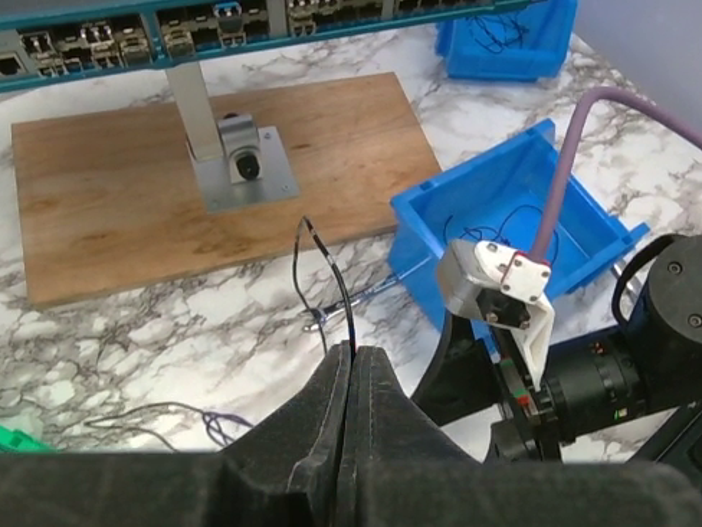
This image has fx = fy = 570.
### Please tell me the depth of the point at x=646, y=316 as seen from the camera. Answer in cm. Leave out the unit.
26

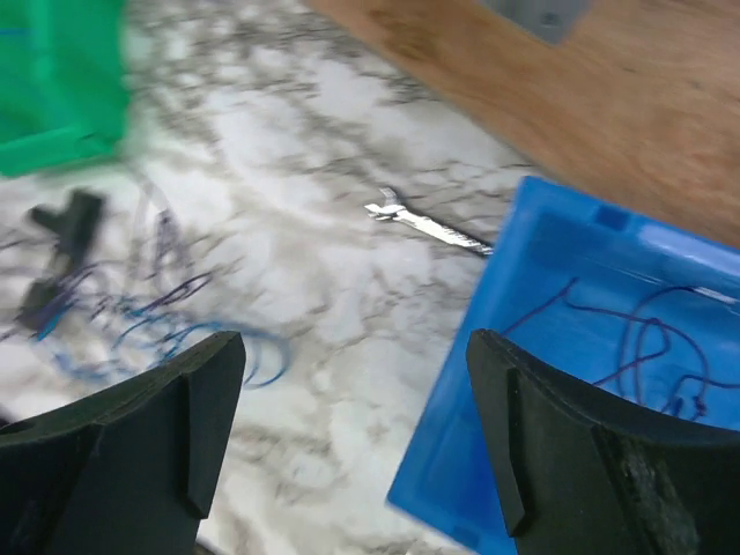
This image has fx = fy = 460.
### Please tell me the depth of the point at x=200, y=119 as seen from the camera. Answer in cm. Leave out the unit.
36

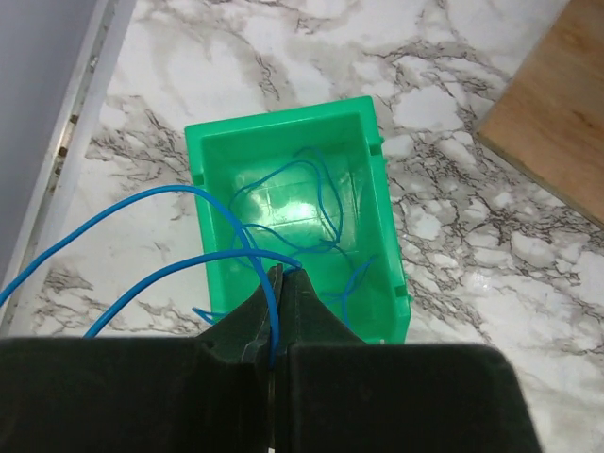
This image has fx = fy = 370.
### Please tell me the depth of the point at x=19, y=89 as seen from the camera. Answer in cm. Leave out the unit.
30

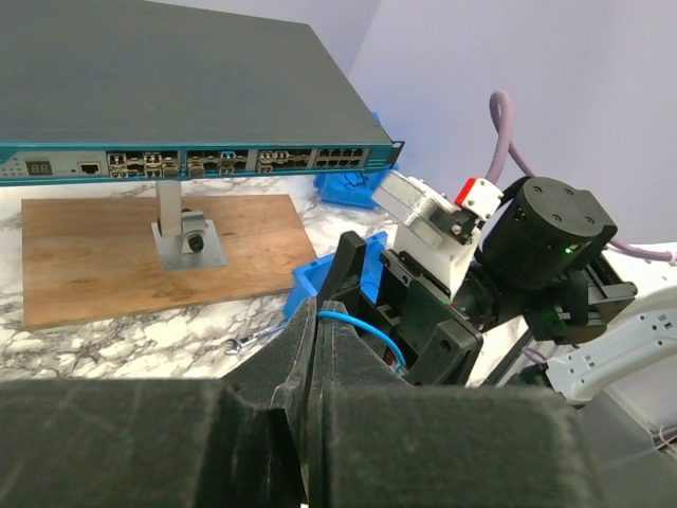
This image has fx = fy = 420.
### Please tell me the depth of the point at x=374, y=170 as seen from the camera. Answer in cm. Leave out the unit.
50

